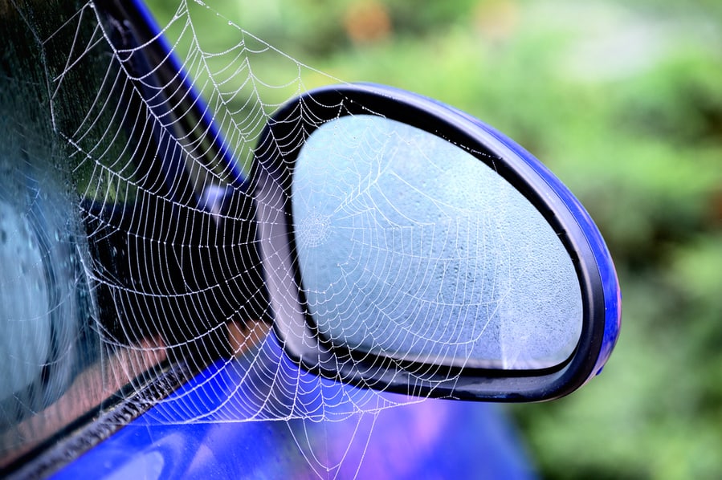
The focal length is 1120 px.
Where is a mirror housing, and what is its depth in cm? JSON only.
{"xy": [396, 360], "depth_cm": 60.1}
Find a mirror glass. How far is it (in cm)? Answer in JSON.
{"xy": [426, 252], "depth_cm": 58.3}
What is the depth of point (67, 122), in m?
0.499
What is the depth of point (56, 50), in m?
0.500
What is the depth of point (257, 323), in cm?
59.5
